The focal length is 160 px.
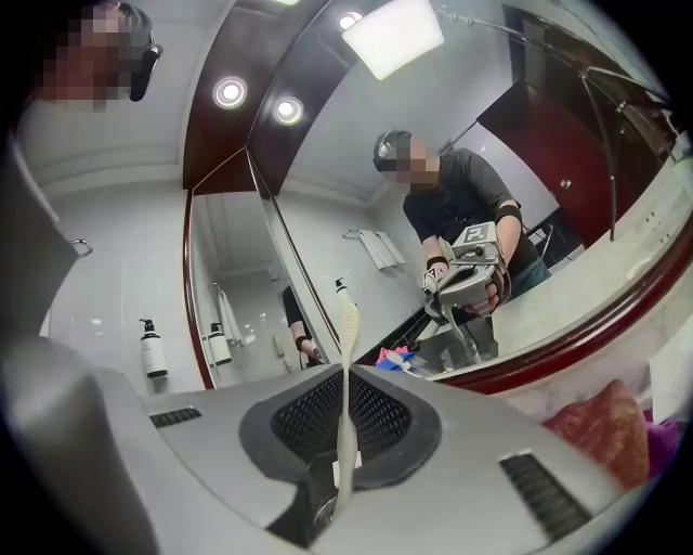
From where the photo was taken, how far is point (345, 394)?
9.9cm

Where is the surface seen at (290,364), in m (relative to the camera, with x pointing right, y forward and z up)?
(-0.574, 1.496, -0.821)

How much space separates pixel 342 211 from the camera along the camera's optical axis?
1.40 meters

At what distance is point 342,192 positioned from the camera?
1.50 metres

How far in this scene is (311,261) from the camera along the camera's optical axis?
859 mm

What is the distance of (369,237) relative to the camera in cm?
129.3

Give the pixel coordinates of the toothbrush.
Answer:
(345, 357)

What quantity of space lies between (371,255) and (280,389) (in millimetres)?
1229

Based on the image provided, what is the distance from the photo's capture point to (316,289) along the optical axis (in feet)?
2.55

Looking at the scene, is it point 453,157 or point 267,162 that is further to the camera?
point 267,162

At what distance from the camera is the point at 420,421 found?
4.4cm

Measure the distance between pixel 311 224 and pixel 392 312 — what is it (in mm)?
791

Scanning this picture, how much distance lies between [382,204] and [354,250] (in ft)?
2.96

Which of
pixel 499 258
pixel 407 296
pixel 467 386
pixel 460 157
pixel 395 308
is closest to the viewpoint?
pixel 467 386

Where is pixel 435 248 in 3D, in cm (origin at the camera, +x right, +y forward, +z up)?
(41.4, 70.8, 16.1)

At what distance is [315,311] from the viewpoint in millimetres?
719

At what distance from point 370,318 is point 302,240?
59.3 cm

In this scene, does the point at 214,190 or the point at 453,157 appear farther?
the point at 214,190
